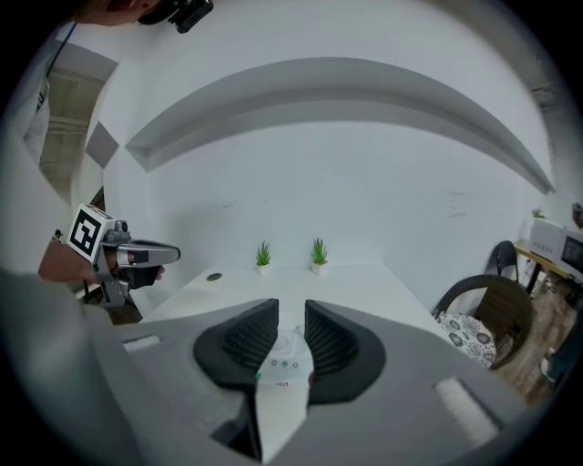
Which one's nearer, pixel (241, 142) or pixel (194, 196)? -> Pixel (241, 142).
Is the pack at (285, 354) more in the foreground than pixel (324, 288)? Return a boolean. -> True
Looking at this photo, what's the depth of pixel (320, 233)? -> Around 0.521 meters.
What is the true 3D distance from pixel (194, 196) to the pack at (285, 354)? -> Around 0.690 meters.
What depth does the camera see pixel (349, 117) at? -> Around 0.404 meters.
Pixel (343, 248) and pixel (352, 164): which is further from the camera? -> Pixel (343, 248).
